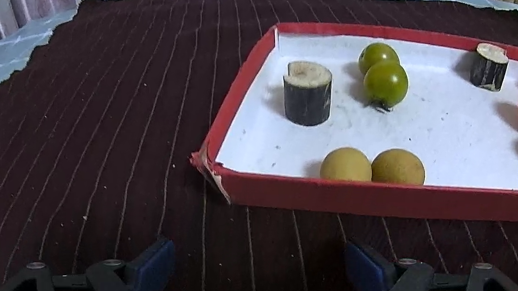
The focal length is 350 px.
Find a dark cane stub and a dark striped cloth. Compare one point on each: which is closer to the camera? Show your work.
Dark cane stub: pixel (308, 92), depth ≈ 22.1 cm
Dark striped cloth: pixel (101, 110), depth ≈ 28.6 cm
Comparison: 22.1 < 28.6
Closer: dark cane stub
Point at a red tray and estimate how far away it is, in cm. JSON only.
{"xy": [426, 197], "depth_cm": 15.4}
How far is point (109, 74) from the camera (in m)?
0.340
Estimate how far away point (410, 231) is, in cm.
16.9
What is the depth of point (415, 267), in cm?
9.3
